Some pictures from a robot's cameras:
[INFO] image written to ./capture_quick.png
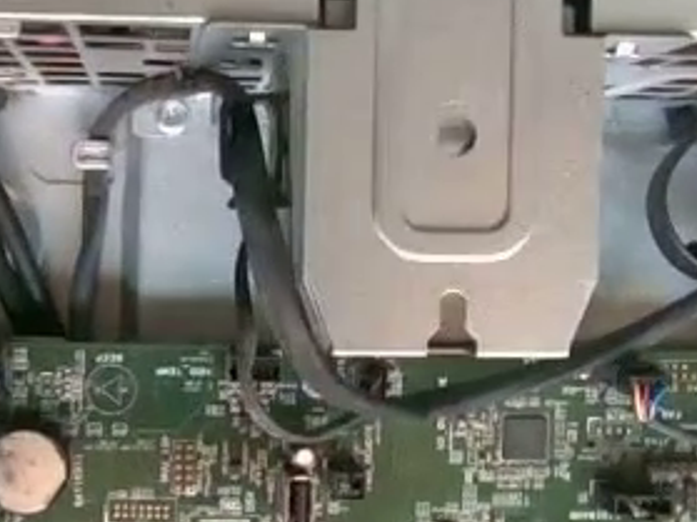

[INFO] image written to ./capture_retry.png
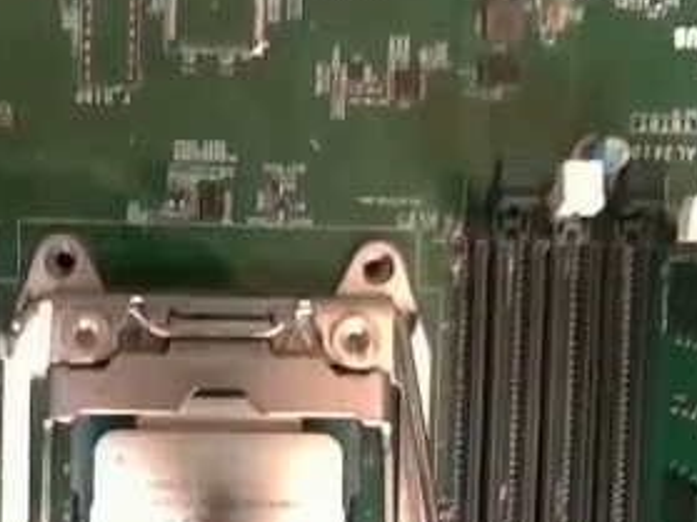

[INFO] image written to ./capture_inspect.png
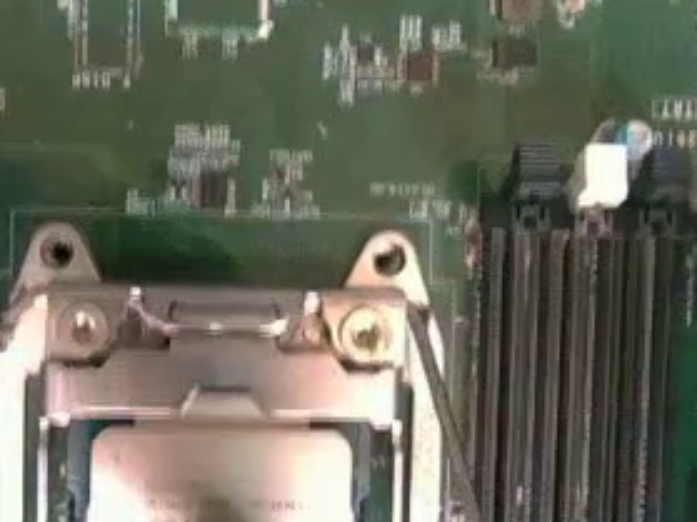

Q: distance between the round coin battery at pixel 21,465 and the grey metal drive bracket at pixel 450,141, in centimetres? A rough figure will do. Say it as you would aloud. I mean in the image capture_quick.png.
thirteen centimetres
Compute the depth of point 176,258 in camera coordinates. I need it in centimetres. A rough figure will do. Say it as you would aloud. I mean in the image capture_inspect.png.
seventeen centimetres
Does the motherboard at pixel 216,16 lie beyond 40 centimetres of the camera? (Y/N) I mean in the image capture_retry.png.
N
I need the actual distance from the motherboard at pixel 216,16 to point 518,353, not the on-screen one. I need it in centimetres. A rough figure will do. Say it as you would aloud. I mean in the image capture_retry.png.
eight centimetres
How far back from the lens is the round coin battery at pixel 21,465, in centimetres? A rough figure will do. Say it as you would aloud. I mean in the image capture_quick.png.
twenty-three centimetres
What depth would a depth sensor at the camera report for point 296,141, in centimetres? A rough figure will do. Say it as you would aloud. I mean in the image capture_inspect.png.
seventeen centimetres
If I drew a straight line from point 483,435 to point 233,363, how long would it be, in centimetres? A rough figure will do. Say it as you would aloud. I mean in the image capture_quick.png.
seven centimetres
